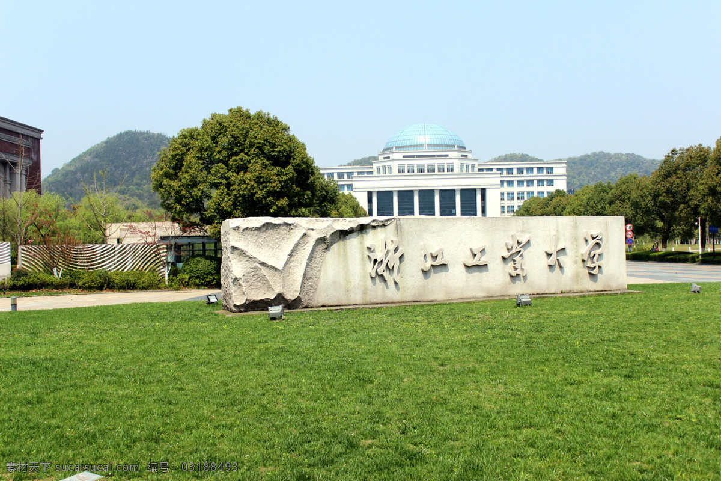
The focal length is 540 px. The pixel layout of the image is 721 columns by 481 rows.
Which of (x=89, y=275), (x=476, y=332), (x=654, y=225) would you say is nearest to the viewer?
(x=476, y=332)

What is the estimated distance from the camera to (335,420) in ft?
16.2

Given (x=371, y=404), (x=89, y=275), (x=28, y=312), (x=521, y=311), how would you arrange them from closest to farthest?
(x=371, y=404) < (x=521, y=311) < (x=28, y=312) < (x=89, y=275)

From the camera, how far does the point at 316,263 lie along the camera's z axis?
12.3 m

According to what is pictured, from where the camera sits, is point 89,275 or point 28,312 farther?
point 89,275

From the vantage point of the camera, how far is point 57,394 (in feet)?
18.8

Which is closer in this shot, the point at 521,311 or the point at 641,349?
the point at 641,349

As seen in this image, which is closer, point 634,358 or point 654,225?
point 634,358

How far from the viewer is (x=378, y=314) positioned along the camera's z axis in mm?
11328

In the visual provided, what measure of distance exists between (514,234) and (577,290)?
2.43 meters

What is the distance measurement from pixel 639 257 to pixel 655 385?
3902 centimetres

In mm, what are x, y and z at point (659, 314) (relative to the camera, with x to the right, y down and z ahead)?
(5644, 1390, 10133)

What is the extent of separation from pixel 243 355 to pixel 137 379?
1.54 m

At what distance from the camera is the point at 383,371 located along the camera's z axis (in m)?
6.56

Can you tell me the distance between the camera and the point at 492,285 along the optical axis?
13602mm

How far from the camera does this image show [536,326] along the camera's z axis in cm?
912

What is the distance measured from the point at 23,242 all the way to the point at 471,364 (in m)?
26.5

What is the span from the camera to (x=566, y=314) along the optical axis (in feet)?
34.5

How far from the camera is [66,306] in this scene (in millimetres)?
15758

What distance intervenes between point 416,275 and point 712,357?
7.04 meters

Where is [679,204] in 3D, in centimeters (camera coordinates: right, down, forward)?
(2107, -236, 3541)

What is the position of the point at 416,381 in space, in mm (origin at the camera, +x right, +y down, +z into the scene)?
(631, 1599, 6090)

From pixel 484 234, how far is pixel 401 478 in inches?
404
